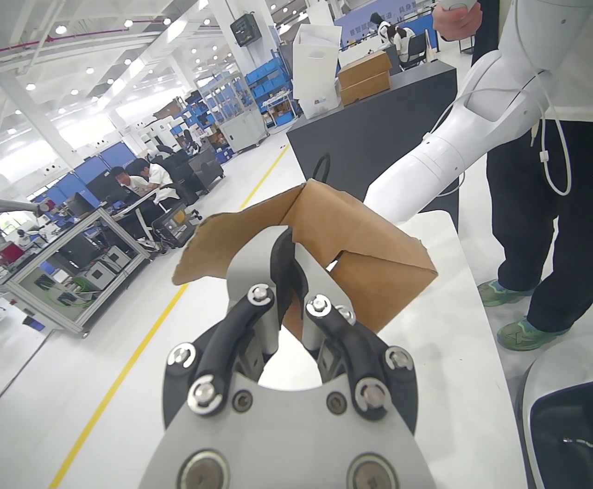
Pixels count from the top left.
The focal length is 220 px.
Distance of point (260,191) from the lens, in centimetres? 321 cm.
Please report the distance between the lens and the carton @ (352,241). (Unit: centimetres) 13 cm.
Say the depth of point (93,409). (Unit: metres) 1.47 m.
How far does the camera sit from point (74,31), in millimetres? 4083 mm.
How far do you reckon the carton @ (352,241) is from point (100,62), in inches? 318 in.
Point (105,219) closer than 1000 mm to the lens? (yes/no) No.
